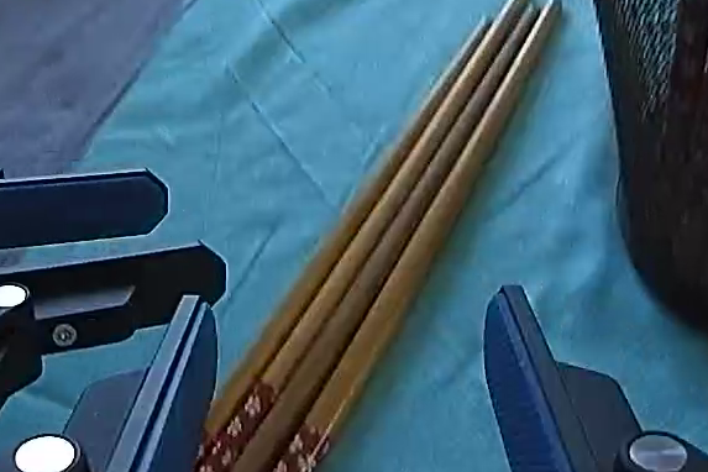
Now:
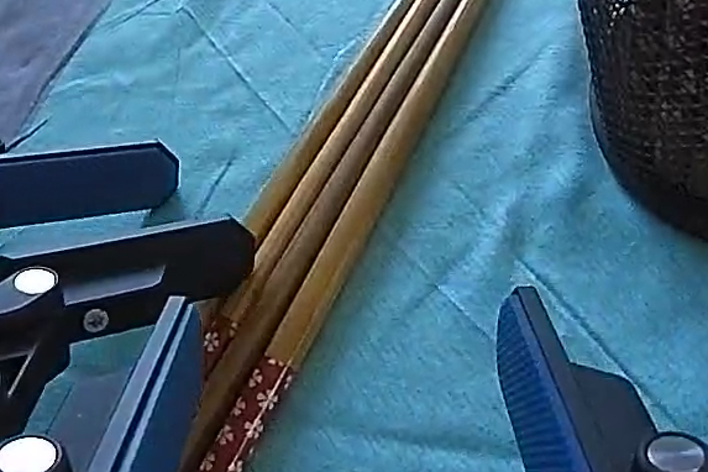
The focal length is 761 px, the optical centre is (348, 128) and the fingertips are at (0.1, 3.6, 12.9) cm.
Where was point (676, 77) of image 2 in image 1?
[698, 189]
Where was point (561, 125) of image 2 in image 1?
[589, 219]
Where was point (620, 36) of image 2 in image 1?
[649, 143]
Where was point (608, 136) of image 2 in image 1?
[631, 231]
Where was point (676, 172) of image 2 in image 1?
[691, 273]
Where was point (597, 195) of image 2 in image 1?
[618, 288]
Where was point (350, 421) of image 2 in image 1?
out of view
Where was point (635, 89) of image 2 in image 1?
[659, 195]
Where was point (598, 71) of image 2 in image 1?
[626, 170]
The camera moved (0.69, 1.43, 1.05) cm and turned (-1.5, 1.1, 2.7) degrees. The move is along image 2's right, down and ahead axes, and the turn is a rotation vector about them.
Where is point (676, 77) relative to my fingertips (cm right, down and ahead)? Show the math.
Same point in image 1: (698, 189)
Lens distortion: too large to triangulate
Depth ≈ 11.5 cm
Right of the camera ≈ 5.3 cm
Down from the camera ≈ -0.8 cm
Offset = (right, down, depth) - fingertips = (5.3, -0.8, 11.5) - (0.1, 3.6, 12.9) = (5.2, -4.4, -1.4) cm
Between the fingers? no
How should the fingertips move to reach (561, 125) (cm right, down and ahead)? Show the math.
Same point in image 1: (589, 219)
Lens distortion: small
With the camera's turn undone = (589, 219) rotated by (1.5, -1.1, -2.7) degrees = (576, 187)
Parallax in y = 187 - 125 = 62 px
Pixels from centre = 187 - 128 = 59 px
Depth = (focal length × move down - pixels from centre × move ahead) / parallax = (761 × 1.43 - 59 × 1.05) / 62 = (1088.23 - 61.95) / 62 = 1026.28 / 62 = 16.6 cm
Right of the camera ≈ 4.8 cm
Down from the camera ≈ -0.1 cm
Offset = (right, down, depth) - fingertips = (4.8, -0.1, 16.6) - (0.1, 3.6, 12.9) = (4.7, -3.7, 3.7) cm
Between the fingers? no
